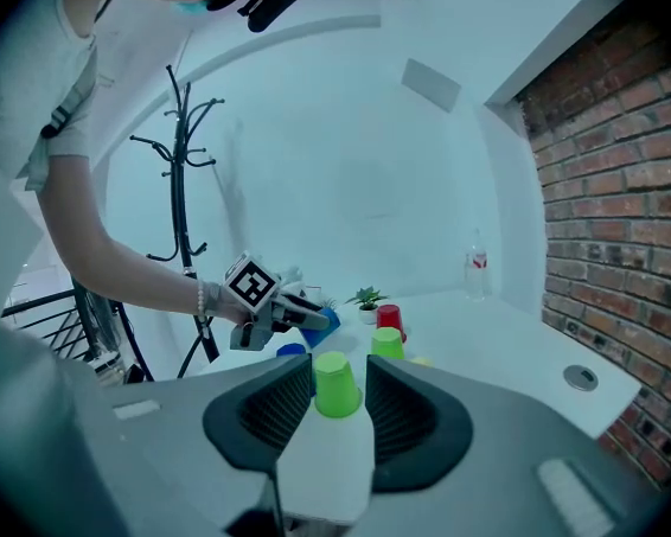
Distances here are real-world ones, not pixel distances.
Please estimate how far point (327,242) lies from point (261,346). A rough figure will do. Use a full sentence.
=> As the crow flies, point (327,242) to point (261,346) is 17 in.
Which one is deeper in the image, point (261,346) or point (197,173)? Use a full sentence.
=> Of the two, point (197,173) and point (261,346), the farther is point (197,173).
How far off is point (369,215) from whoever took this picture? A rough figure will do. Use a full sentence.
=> The distance between the lens and point (369,215) is 24 in.
